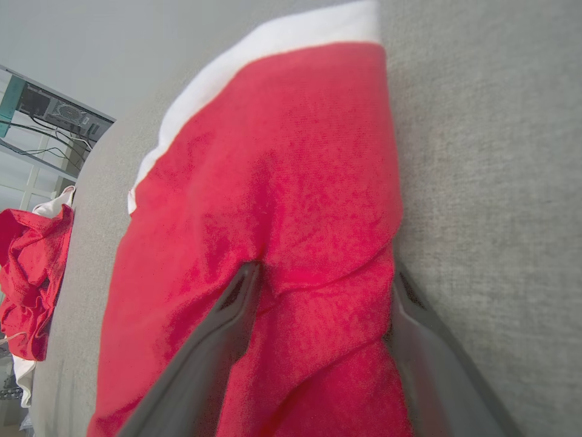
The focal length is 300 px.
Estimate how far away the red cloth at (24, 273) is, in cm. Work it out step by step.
Physical size ≈ 17.5 cm
Edges: (12, 352), (34, 214)
Size in pixels = √((34 − 12)² + (352 − 214)²) = 140 px
Distance = focal length × physical size ÷ size in pixels = 300 × 17.5 ÷ 140 = 37.5 cm
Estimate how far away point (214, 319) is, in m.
0.080
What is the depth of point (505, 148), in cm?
7.7
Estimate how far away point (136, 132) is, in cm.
30.6
